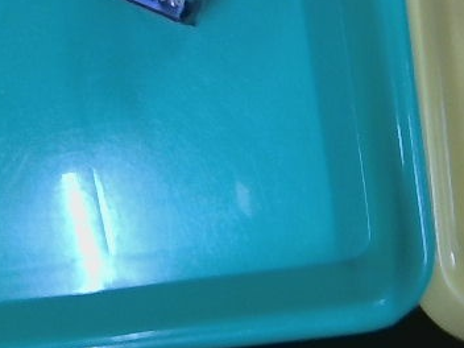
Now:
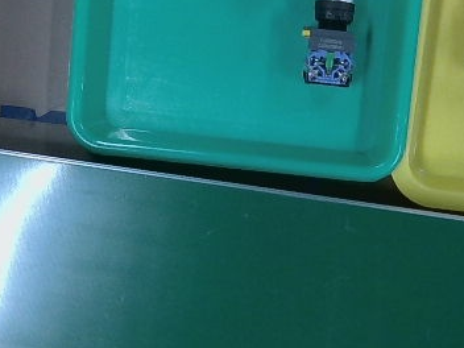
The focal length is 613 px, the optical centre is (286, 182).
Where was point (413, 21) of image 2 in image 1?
out of view
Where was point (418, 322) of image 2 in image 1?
out of view
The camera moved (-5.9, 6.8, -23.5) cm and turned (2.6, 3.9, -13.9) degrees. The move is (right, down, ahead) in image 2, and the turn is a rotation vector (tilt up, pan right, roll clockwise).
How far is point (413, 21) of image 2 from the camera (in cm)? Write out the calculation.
Match in image 1: out of view, so can't triangulate
Estimated depth ≈ 44.7 cm
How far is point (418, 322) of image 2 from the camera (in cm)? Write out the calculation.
Match in image 1: out of view, so can't triangulate
Estimated depth ≈ 42.2 cm
